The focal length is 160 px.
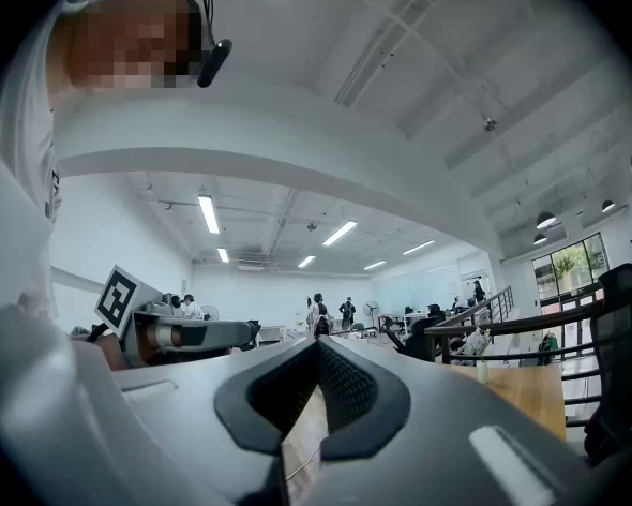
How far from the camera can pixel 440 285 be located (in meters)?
4.512

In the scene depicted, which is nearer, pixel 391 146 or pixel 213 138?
pixel 213 138

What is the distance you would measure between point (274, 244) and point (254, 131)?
14.313 ft

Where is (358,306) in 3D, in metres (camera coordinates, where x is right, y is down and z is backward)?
(1.674, 2.104, -6.091)

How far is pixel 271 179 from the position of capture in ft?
3.548

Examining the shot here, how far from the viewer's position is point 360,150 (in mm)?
1372

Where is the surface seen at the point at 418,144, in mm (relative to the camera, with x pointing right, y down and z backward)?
(1731, -1887, -2197)

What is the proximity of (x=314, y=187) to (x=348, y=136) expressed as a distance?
751 millimetres

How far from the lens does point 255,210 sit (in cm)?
343.7

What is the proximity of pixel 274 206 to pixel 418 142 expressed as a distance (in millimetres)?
2987

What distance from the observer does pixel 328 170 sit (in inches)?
42.54

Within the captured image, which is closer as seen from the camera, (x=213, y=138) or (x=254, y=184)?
(x=213, y=138)

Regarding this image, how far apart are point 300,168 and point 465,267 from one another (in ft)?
19.393

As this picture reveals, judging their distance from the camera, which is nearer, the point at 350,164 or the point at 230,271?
the point at 350,164

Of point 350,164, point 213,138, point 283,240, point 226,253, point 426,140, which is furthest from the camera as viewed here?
point 283,240

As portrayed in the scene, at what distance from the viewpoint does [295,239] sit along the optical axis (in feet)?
17.068

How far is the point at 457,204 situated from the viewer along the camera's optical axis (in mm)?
2372

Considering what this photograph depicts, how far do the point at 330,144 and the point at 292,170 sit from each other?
494mm

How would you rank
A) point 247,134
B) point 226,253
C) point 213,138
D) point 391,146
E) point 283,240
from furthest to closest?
point 283,240 > point 226,253 > point 391,146 > point 247,134 > point 213,138

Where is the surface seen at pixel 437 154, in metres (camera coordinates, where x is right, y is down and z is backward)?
(2.301, -1.906, -2.380)

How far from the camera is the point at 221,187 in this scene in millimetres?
2619

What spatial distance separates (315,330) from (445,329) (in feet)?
7.567

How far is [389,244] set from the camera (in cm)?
556.1
